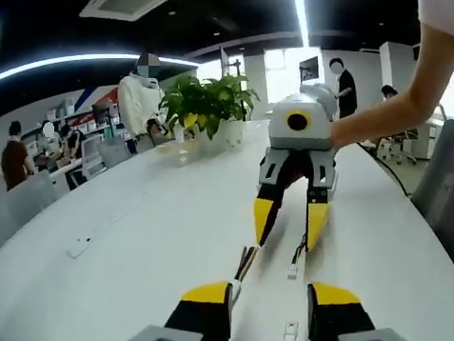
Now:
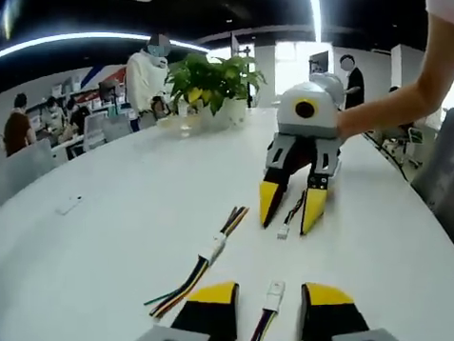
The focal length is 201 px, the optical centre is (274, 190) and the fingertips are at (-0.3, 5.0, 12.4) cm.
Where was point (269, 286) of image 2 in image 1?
[285, 328]
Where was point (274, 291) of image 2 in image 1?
[290, 332]
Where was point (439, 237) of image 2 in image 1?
[437, 252]
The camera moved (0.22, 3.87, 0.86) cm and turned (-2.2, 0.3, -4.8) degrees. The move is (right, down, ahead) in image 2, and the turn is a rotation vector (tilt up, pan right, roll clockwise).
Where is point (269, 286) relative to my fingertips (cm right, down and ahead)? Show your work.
Match in image 1: (285, 328)
Lens distortion: too large to triangulate
Depth by eye ~ 13.8 cm
Right of the camera ~ -0.4 cm
Down from the camera ~ 7.2 cm
From the fingertips = (right, down, depth) - fingertips = (-0.4, 7.2, 13.8) - (-0.3, 5.0, 12.4) = (-0.1, 2.2, 1.4) cm
Would closing now pinch that exact spot? no
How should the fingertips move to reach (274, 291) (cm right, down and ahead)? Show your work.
Match in image 1: (290, 332)
Lens distortion: too large to triangulate
Depth by eye ~ 13.1 cm
Right of the camera ~ 0.0 cm
Down from the camera ~ 7.3 cm
From the fingertips = (right, down, depth) - fingertips = (0.0, 7.3, 13.1) - (-0.3, 5.0, 12.4) = (0.3, 2.3, 0.7) cm
Would closing now pinch that exact spot? no
